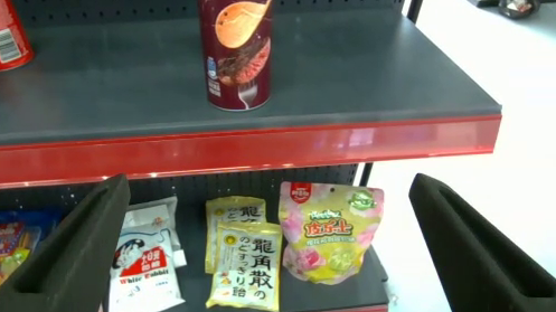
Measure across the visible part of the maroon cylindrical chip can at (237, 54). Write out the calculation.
True size ≈ 6.1 cm
Opposite edges: (204, 54), (270, 54)
Apparent size = 270 − 204 = 66 px
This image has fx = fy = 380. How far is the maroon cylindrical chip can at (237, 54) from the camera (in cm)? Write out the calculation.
Depth = focal length × true size ÷ apparent size = 380 × 6.1 ÷ 66 = 35.1 cm
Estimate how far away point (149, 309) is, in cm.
68.0
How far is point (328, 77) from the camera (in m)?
0.427
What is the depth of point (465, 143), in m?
0.394
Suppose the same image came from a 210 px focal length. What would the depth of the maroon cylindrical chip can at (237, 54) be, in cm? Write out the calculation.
Depth = focal length × true size ÷ apparent size = 210 × 6.1 ÷ 66 = 19.4 cm
